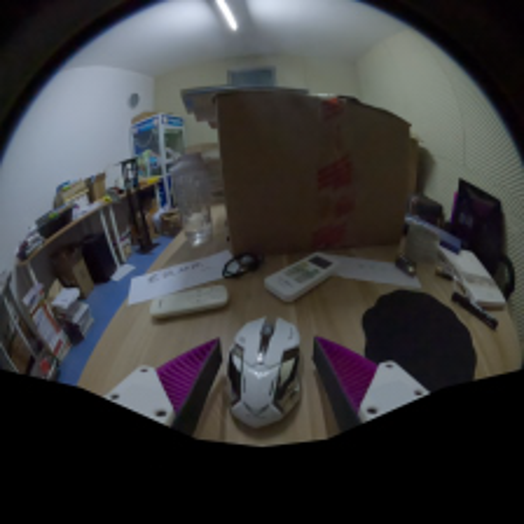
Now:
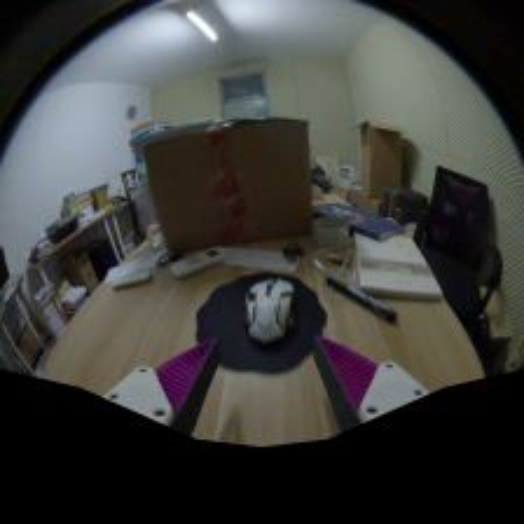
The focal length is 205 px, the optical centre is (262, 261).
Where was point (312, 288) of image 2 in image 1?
[446, 305]
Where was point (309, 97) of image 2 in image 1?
hidden
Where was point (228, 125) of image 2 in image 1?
[341, 99]
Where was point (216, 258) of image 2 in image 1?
[329, 269]
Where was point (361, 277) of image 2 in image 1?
[472, 291]
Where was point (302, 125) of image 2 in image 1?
[408, 126]
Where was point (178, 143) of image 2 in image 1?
[280, 101]
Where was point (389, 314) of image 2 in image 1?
[494, 322]
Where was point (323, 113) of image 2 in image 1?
hidden
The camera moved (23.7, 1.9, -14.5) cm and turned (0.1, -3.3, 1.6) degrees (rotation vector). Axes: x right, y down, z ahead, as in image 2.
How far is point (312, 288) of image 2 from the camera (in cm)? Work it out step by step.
In image 1: (446, 305)
Lens distortion: too large to triangulate
Depth: about 34.9 cm
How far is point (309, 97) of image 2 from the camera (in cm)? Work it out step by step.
In image 1: hidden, so can't triangulate
Depth: about 267.6 cm
